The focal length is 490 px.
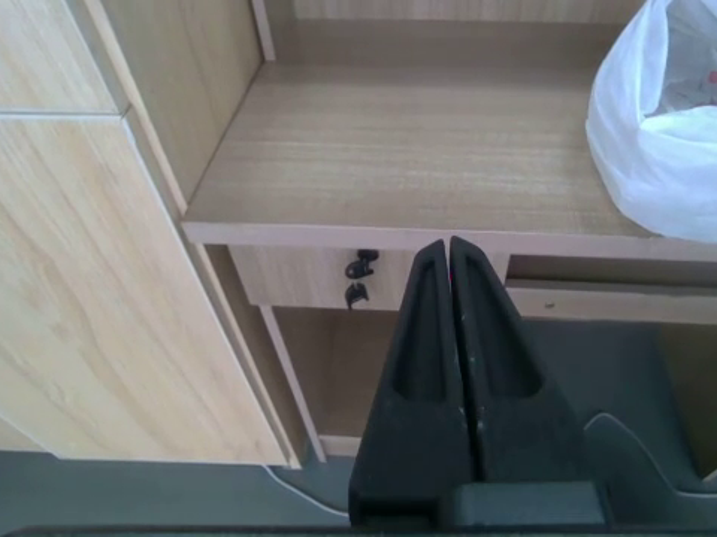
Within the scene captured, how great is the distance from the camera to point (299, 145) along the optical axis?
0.507m

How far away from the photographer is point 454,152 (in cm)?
49.0

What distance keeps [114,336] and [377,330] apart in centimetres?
47.1

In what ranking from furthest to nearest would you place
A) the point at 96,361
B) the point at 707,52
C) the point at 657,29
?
the point at 96,361, the point at 707,52, the point at 657,29

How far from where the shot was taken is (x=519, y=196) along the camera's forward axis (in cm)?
44.6

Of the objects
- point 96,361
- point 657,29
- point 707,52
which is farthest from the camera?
point 96,361

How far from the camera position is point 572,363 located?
3.383 ft

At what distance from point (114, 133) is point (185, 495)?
26.86 inches

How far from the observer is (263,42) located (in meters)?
0.605

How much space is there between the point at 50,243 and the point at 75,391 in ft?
0.960

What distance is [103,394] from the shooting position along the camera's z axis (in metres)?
0.679

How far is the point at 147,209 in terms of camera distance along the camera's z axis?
429 mm

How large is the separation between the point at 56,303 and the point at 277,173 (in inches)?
10.77

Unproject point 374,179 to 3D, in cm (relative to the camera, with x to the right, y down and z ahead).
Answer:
(1.7, -8.4, 46.9)

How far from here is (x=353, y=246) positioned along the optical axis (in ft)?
1.438

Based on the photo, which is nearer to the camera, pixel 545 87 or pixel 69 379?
pixel 545 87

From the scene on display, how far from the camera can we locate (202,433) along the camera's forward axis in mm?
753

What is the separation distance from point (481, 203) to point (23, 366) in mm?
583

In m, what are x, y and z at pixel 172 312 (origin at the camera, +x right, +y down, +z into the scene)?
(-0.193, 0.046, 0.534)

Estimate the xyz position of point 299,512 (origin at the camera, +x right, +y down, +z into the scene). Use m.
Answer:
(-0.096, 0.409, 0.827)

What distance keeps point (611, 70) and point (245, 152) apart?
0.349 meters

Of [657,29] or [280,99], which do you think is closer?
[657,29]

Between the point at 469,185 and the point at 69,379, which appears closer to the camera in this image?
the point at 469,185
